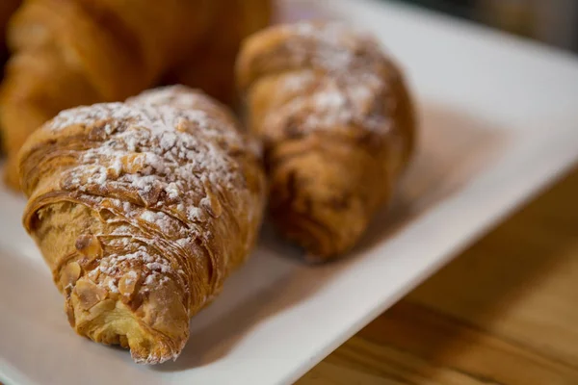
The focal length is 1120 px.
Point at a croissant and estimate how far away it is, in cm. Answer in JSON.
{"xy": [143, 214], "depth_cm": 31.6}
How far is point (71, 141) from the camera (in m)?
0.329
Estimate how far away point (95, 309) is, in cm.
30.7
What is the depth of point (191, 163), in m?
0.334
